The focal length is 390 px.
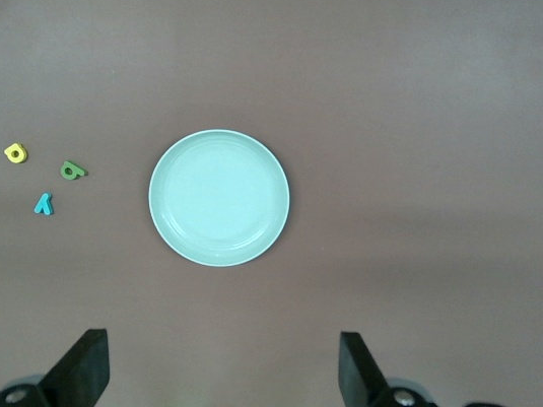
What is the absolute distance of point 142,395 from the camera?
645mm

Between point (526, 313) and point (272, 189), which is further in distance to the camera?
point (526, 313)

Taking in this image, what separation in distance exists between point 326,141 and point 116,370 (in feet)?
1.631

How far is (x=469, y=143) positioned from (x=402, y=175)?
0.103 metres

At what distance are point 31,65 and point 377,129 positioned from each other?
0.491 metres

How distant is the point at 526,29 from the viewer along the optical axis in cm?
53.9

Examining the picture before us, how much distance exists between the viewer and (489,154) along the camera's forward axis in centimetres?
57.5

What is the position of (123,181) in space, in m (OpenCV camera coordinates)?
(-0.217, -0.033, 0.565)

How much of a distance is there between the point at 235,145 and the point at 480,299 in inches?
17.57

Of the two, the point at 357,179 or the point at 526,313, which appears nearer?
the point at 357,179

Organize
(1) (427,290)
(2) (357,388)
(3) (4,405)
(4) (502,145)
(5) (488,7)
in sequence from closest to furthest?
(3) (4,405)
(2) (357,388)
(5) (488,7)
(4) (502,145)
(1) (427,290)

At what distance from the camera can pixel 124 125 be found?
0.547 metres

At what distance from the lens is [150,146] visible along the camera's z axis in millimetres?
555

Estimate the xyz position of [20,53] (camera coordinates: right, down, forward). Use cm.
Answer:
(-34.7, -20.8, 52.0)

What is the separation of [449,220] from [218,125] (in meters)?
0.367

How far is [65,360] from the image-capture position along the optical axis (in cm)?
12.2

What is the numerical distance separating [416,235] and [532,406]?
361 mm

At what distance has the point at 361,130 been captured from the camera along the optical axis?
561 millimetres

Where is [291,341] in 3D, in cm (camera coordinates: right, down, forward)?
(3.2, 22.0, 63.0)

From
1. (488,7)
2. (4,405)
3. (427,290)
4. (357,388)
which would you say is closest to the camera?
(4,405)

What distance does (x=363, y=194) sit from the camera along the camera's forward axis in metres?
0.581

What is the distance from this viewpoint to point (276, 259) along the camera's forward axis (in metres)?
0.599

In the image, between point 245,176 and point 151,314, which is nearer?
point 245,176
